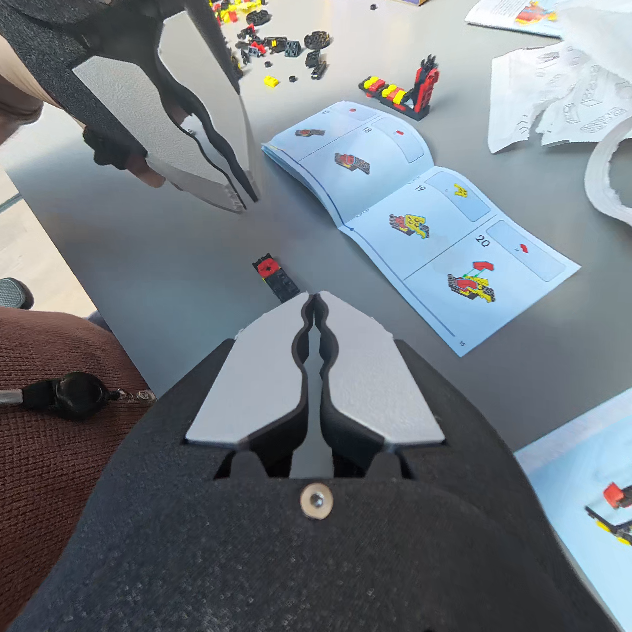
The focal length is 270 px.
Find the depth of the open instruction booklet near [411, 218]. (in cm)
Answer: 20.6
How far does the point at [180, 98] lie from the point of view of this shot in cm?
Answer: 15.2
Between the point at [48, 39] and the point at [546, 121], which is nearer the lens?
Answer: point at [48, 39]
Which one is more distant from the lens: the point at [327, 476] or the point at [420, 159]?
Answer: point at [420, 159]
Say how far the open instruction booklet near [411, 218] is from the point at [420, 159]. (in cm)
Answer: 6.2
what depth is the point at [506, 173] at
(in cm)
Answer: 21.8
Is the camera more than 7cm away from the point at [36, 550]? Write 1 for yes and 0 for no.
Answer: 1
